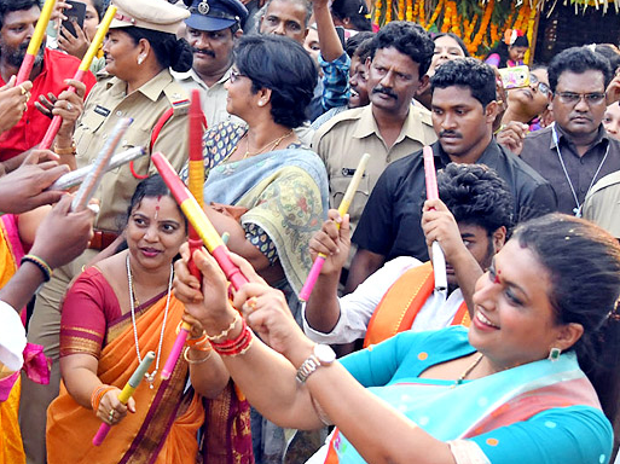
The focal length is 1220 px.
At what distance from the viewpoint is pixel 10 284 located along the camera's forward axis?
2401 mm

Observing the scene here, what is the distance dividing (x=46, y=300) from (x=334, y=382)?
248cm

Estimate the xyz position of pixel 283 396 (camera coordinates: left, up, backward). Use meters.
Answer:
(0.05, -0.33, -2.46)

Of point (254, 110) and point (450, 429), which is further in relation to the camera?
point (254, 110)

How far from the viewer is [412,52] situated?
14.6ft

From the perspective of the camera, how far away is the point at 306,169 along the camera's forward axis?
388 cm

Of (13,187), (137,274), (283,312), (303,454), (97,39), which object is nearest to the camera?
(283,312)

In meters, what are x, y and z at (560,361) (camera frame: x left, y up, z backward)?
(-0.45, -0.24, -2.31)

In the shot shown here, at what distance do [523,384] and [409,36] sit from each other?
2.40 metres

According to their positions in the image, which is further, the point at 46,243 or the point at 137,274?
the point at 137,274

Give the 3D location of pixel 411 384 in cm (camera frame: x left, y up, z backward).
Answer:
(-20, -30, -246)

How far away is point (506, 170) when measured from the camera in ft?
14.2

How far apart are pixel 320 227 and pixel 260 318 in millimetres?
1688

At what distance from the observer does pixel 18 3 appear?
16.1ft

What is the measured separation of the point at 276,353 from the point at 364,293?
1.13m

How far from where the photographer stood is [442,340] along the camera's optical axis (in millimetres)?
2561

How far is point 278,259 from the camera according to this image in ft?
12.5

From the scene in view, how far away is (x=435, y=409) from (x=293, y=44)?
196 centimetres

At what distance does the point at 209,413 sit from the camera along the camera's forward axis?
3.81m

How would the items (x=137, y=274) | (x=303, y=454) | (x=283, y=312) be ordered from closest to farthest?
(x=283, y=312)
(x=137, y=274)
(x=303, y=454)

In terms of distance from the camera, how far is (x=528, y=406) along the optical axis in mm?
2230

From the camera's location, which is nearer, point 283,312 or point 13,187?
point 283,312

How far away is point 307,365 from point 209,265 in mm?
307
